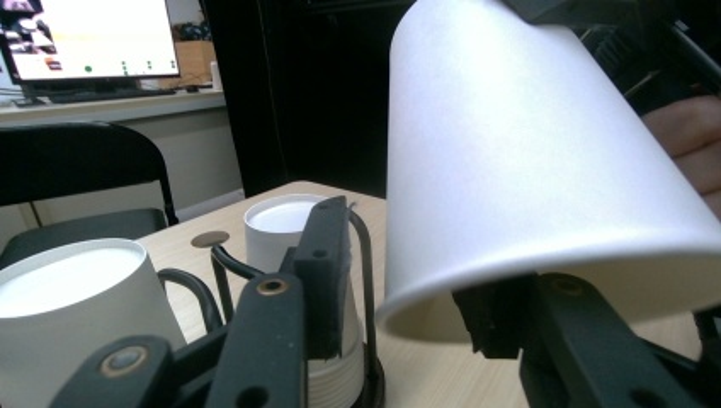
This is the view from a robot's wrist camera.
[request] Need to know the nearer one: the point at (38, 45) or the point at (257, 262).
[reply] point at (257, 262)
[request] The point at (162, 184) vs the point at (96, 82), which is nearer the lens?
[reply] point at (162, 184)
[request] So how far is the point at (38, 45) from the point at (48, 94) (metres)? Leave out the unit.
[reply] 0.16
